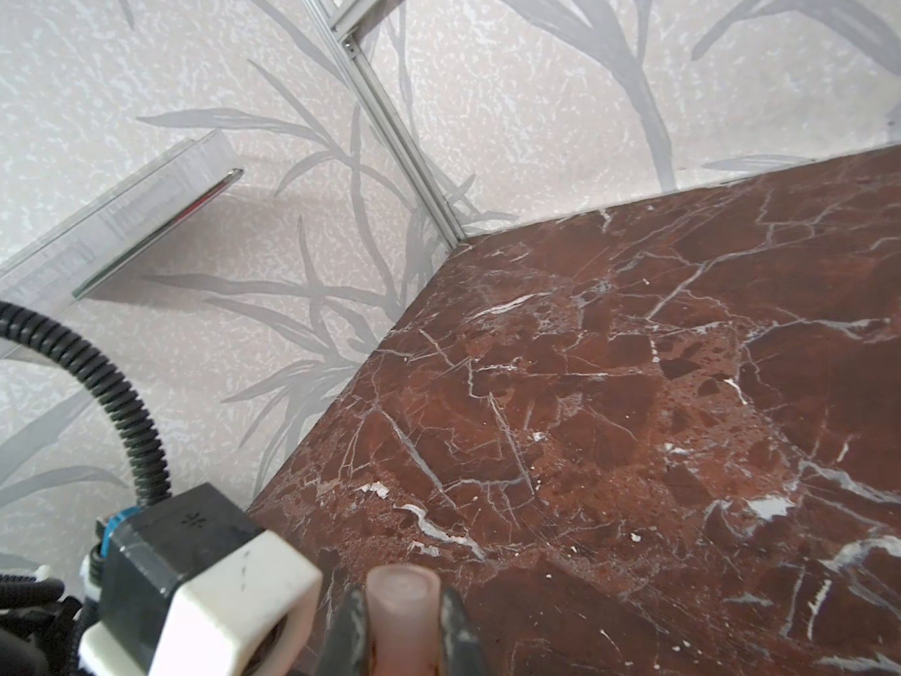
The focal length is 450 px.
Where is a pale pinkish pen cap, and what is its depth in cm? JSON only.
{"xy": [399, 598], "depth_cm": 8.6}
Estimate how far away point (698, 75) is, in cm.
49.1
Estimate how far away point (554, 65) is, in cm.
57.6
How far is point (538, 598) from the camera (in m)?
0.317
